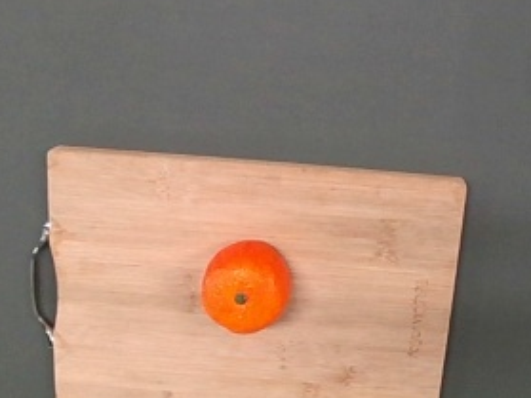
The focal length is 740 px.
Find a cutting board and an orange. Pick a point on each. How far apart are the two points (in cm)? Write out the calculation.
Cutting board: pixel (347, 368), depth ≈ 62.5 cm
Orange: pixel (248, 282), depth ≈ 54.6 cm
Offset in the image plane ≈ 10.9 cm
Depth offset = 62.5 − 54.6 = 7.9 cm
Total distance = √(offset in the image plane² + depth offset²) = √(10.9² + 7.9²) = 13.5 cm
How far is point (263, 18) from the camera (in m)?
0.559
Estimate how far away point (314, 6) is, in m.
0.556
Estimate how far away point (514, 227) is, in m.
0.601
